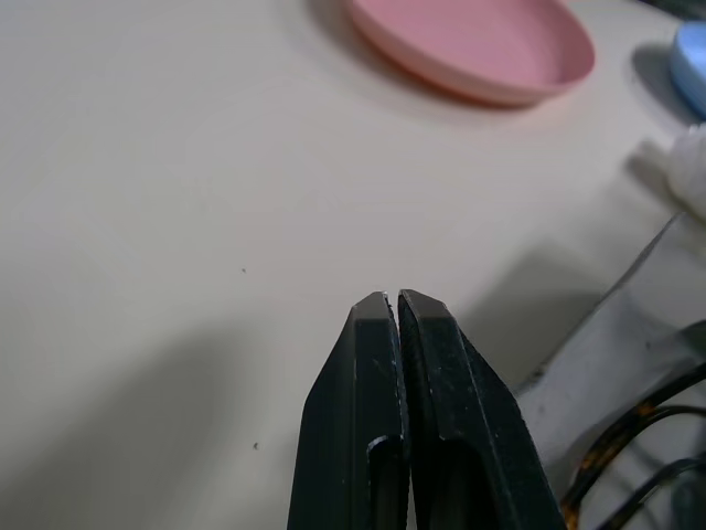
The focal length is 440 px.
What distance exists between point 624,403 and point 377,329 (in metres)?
0.143

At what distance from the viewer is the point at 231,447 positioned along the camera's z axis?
123 mm

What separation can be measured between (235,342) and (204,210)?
5.7cm

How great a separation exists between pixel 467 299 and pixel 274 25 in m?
0.202

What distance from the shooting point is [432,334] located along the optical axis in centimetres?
7.5

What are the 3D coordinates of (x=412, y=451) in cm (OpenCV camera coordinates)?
(0.9, 2.8, 6.6)

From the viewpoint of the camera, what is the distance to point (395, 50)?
0.781 feet

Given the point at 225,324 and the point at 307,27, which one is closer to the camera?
the point at 225,324

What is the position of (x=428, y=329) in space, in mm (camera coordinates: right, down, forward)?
(13, 11, 76)

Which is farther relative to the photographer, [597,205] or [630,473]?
[597,205]

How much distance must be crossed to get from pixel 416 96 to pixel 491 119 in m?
0.049

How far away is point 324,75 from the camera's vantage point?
242mm

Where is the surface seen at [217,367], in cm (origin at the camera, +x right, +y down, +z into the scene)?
(-4.3, 3.1, 13.5)

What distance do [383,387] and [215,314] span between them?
94mm

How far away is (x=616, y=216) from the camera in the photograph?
0.791ft

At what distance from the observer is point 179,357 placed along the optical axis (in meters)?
0.133

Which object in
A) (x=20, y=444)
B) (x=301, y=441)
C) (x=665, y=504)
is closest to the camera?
(x=301, y=441)

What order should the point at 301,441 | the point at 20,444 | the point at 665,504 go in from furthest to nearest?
the point at 665,504 → the point at 20,444 → the point at 301,441

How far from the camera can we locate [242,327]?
0.473 feet

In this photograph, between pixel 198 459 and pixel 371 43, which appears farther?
pixel 371 43

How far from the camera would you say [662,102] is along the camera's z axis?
1.145ft

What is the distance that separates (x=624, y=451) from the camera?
155 mm
